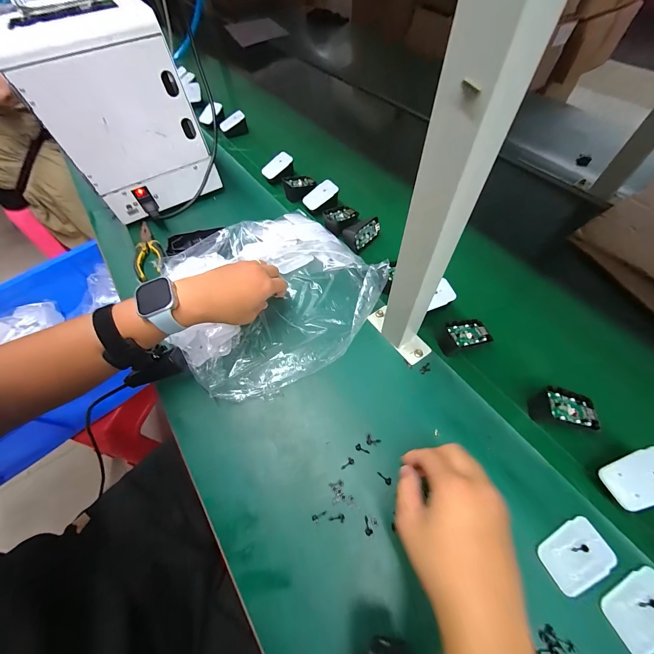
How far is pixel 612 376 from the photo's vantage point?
403 millimetres

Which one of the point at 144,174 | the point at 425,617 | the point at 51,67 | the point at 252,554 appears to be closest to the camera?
the point at 425,617

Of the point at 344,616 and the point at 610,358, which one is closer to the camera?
the point at 344,616

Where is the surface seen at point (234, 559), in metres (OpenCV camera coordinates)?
(-0.096, 0.242, 0.299)

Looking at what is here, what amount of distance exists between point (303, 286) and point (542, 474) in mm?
401

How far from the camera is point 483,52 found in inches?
6.06

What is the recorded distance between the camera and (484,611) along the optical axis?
0.640ft

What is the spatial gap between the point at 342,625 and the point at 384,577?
0.056 m

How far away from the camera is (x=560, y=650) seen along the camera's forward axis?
0.257 m

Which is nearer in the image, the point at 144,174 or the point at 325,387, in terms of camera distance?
the point at 325,387

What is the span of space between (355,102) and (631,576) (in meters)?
1.753

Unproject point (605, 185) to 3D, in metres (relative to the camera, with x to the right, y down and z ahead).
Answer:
(0.551, -0.280, 0.569)

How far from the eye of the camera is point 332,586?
11.36 inches

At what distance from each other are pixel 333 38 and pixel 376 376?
156.0 centimetres

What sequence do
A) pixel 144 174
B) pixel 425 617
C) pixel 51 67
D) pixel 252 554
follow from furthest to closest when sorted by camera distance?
pixel 144 174
pixel 51 67
pixel 252 554
pixel 425 617

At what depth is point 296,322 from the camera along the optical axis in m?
0.443

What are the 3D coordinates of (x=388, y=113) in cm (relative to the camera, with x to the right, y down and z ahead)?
(31.8, -109.7, 147.7)

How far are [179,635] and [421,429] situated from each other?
397 millimetres

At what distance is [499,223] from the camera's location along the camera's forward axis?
68.4 centimetres

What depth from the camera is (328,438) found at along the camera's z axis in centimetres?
35.6

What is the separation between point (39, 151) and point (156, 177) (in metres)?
0.857

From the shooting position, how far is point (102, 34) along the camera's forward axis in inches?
15.33

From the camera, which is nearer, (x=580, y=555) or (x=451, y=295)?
(x=580, y=555)
